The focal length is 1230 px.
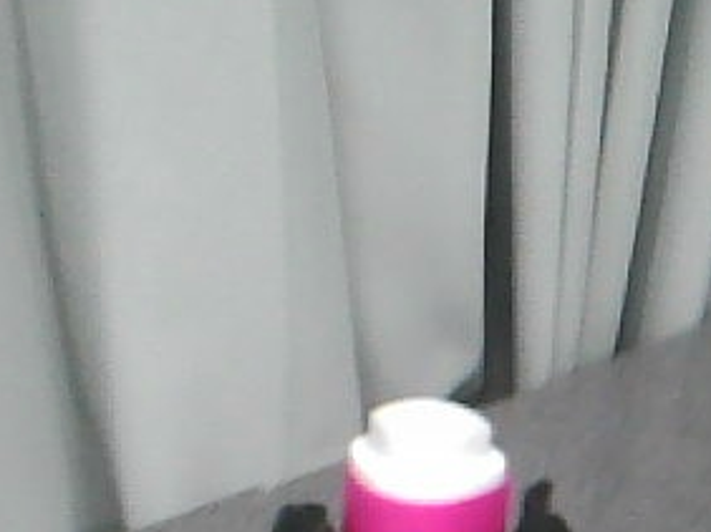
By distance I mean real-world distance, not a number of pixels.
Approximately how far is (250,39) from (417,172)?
15.6cm

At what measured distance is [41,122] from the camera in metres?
0.51

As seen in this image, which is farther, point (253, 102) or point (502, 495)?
point (253, 102)

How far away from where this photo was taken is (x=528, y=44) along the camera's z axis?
616 millimetres

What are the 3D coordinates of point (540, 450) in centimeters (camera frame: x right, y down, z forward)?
(9.8, 9.7, 64.8)

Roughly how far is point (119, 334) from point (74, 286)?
0.094 ft

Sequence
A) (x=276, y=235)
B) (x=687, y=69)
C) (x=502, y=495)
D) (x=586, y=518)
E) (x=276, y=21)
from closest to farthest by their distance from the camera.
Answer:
(x=502, y=495), (x=276, y=21), (x=276, y=235), (x=586, y=518), (x=687, y=69)

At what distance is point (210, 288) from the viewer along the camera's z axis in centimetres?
55.0

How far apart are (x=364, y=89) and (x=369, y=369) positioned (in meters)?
0.17

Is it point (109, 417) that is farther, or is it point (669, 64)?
point (669, 64)

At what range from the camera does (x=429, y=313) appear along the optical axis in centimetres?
68.3

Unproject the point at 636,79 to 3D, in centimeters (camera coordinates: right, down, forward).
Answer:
(15.6, -10.3, 67.5)

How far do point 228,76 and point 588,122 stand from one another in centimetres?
23.8

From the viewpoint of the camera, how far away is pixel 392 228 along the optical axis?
63.9cm

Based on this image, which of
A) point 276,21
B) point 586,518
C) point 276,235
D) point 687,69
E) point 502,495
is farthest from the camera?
point 687,69

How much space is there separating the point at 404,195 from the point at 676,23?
19.6cm

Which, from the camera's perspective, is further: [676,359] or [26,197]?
[676,359]

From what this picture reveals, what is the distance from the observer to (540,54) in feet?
2.03

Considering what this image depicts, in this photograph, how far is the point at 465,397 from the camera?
726 mm

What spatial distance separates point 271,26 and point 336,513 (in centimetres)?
23.8

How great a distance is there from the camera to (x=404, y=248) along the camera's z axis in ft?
2.13

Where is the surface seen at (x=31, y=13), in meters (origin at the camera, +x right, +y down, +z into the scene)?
(-0.126, -0.099, 0.491)

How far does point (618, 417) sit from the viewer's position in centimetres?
67.6
